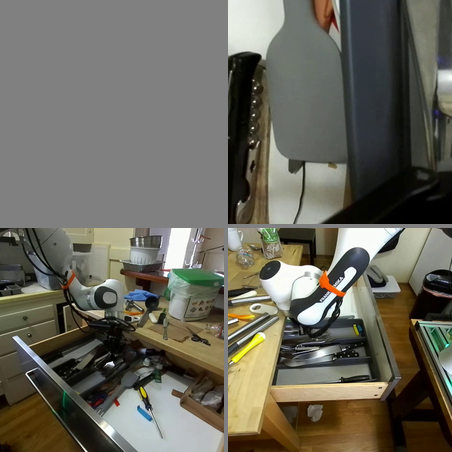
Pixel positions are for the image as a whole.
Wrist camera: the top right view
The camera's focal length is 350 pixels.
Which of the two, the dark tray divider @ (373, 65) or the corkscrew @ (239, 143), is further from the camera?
The corkscrew
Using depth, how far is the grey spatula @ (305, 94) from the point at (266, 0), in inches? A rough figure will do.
3 in
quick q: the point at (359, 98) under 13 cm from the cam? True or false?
False
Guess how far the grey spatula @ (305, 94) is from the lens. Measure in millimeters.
232 mm
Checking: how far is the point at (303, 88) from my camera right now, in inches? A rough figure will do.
9 in
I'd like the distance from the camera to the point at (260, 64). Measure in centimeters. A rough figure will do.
26 cm
